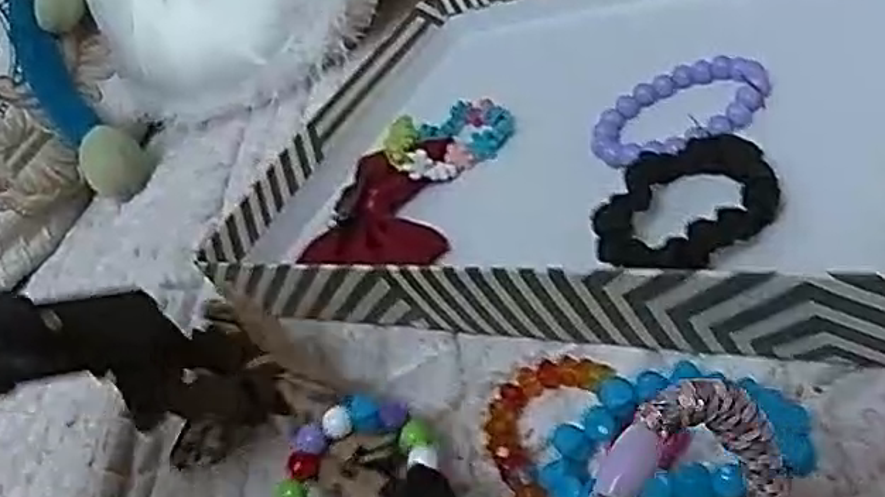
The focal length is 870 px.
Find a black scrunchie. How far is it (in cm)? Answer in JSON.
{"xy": [734, 158], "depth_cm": 28.9}
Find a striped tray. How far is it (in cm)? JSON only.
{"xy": [851, 316], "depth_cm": 20.8}
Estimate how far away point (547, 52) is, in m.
0.442
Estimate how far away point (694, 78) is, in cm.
35.1
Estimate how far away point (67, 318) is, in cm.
22.6
